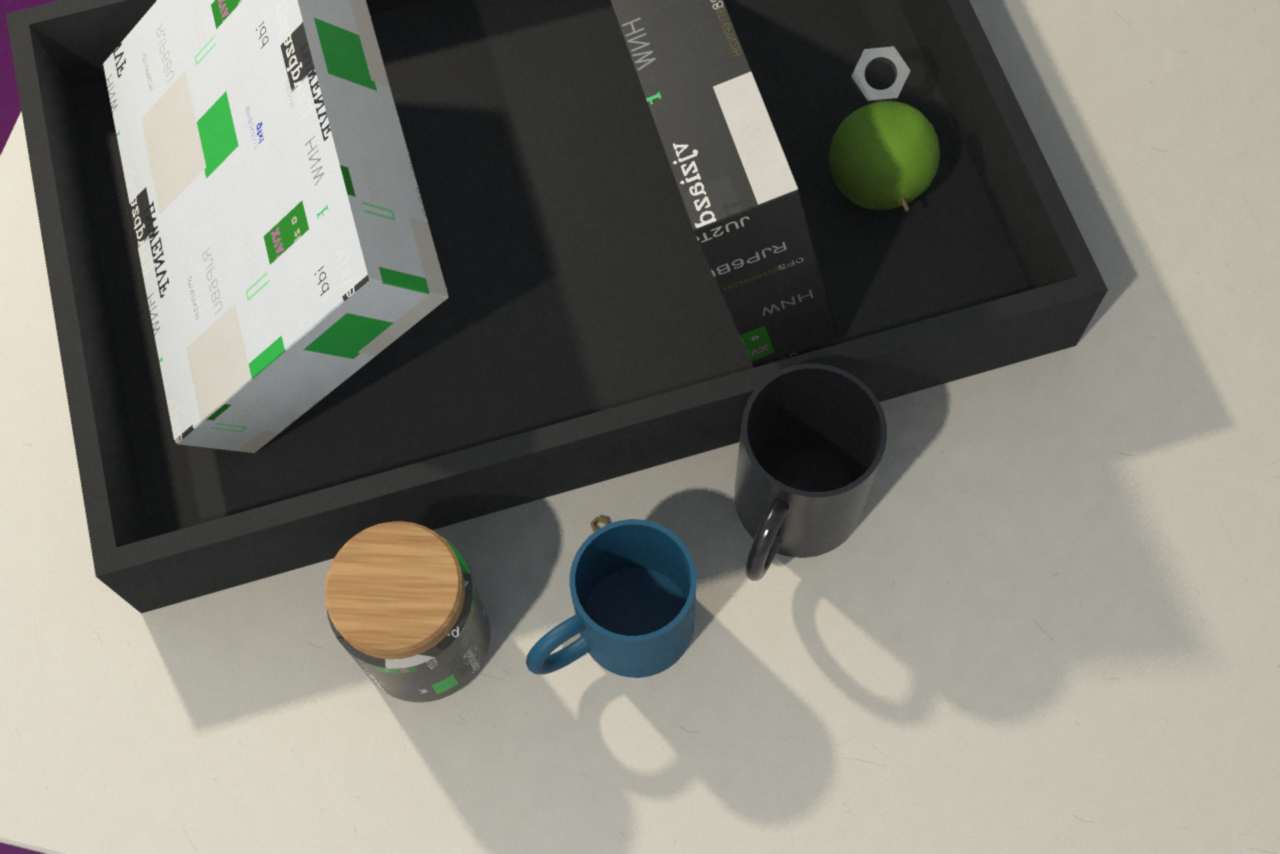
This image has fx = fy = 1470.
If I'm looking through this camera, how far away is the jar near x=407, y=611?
30.1 inches

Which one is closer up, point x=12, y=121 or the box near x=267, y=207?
The box near x=267, y=207

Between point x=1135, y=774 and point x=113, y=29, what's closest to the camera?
Point x=1135, y=774

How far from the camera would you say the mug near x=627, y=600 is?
34.4 inches

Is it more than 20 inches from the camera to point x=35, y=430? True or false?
True

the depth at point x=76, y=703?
33.9 inches

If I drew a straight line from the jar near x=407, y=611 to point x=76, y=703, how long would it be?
9.4 inches

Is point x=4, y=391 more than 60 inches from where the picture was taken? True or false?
False

